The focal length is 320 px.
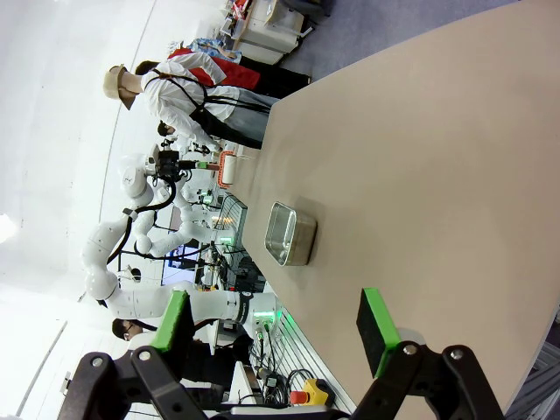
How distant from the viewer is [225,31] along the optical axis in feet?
14.122

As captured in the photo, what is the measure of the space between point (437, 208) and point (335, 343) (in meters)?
0.301

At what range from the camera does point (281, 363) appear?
1063 millimetres

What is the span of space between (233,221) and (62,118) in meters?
3.470

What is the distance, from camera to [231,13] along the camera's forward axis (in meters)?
4.099

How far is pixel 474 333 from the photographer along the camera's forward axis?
0.912 ft

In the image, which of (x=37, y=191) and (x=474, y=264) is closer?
(x=474, y=264)

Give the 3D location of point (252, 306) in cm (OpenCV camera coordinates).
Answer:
(-10.9, 34.2, 114.4)

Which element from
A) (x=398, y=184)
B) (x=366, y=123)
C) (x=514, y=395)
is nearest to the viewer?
(x=514, y=395)

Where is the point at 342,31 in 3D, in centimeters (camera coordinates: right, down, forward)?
(62.0, -186.7, 282.6)

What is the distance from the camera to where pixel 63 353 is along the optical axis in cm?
256.2

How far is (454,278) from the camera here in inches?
12.79

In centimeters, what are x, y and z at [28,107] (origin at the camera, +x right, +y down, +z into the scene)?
(-385.3, -163.7, 350.6)

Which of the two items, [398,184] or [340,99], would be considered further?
[340,99]

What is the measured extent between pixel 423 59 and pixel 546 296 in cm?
38.8

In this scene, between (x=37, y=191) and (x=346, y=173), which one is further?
(x=37, y=191)

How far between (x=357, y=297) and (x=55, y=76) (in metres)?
5.195

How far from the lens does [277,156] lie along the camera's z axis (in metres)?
1.044

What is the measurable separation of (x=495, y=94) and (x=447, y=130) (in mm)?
87

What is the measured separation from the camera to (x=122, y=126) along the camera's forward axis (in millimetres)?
4079

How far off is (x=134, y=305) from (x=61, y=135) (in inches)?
164.06

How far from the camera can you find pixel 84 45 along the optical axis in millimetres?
3646

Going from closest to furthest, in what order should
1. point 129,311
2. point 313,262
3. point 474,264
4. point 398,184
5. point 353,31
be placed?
1. point 474,264
2. point 398,184
3. point 313,262
4. point 129,311
5. point 353,31
